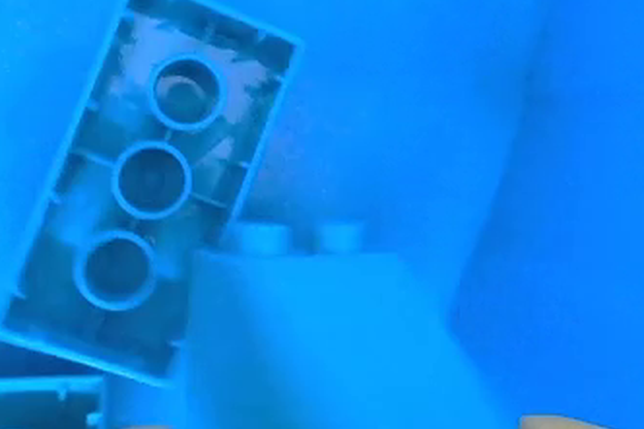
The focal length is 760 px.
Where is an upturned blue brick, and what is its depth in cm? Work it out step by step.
Location: (146, 179)
Endpoints: (73, 359), (220, 6)
Apparent span = √((220 - 73)² + (359 - 6)²) = 382 px
Real span ≈ 7.2 cm
Depth = focal length · real span / apparent span = 760 · 7.2 / 382 = 14.3 cm
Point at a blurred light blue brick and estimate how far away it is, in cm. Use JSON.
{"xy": [326, 412], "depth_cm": 9.7}
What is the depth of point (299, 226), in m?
0.161
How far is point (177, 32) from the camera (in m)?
0.146
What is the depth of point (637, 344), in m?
0.125
